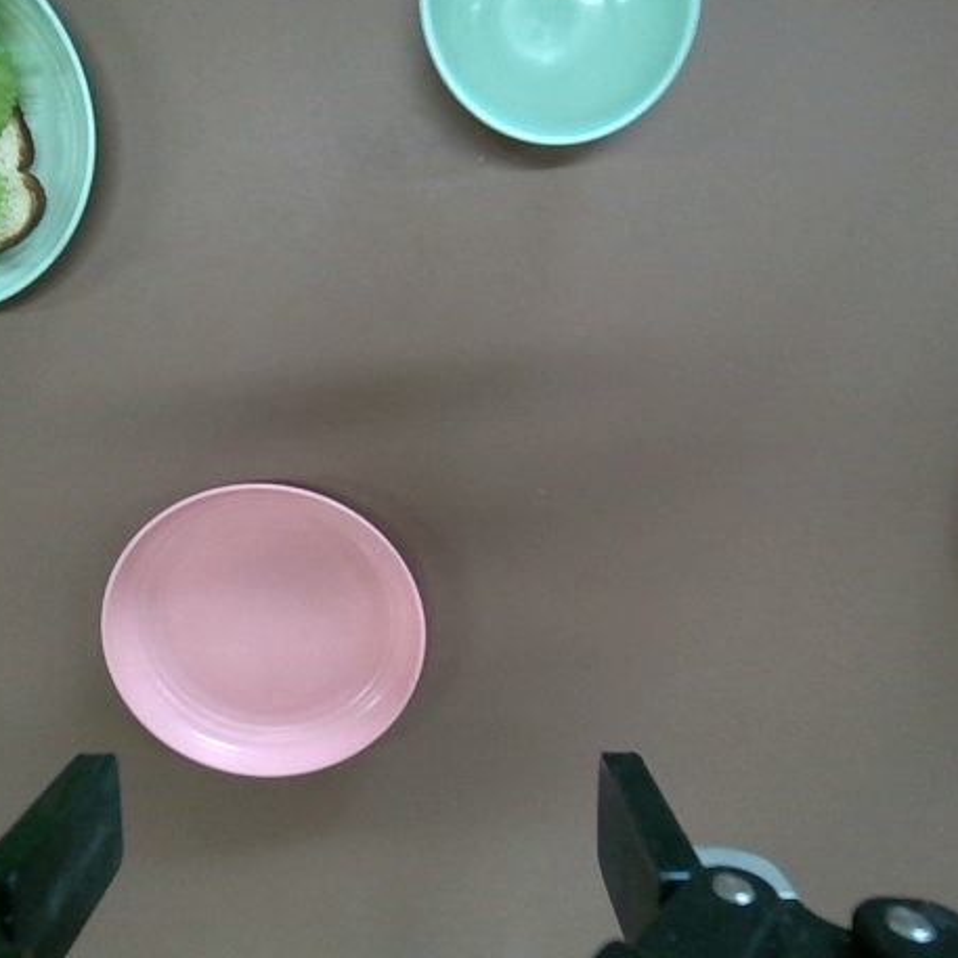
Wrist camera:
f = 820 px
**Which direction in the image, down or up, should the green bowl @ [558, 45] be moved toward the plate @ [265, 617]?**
Down

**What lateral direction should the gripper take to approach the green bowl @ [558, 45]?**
Right

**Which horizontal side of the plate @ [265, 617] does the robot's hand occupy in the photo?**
Right

